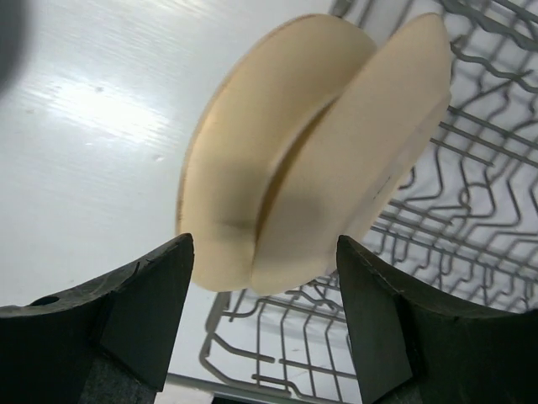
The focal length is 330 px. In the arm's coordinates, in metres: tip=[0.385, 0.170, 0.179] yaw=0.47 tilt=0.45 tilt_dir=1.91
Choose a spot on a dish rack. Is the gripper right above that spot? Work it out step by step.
Dish rack: pixel (458, 226)
Going straight down, the gripper lands at: (262, 218)
Error right in the picture ≈ 0.206 m
Error up in the picture ≈ -0.093 m
Picture right, in the arm's axes = (cos(yaw), sin(yaw)) = (cos(0.47), sin(0.47)) = (0.892, 0.453)
Picture up, in the arm's axes = (-sin(yaw), cos(yaw)) = (-0.453, 0.892)
Move = error right × picture right + error up × picture up = 0.206 × (0.892, 0.453) + (-0.093) × (-0.453, 0.892) = (0.226, 0.010) m
New position = tip + move = (0.385, 0.170) + (0.226, 0.010) = (0.611, 0.180) m
Length of the move = √(0.226² + 0.010²) = 0.226 m
Lined up (within 0.02 m)? 0.226 ≥ 0.02, so no
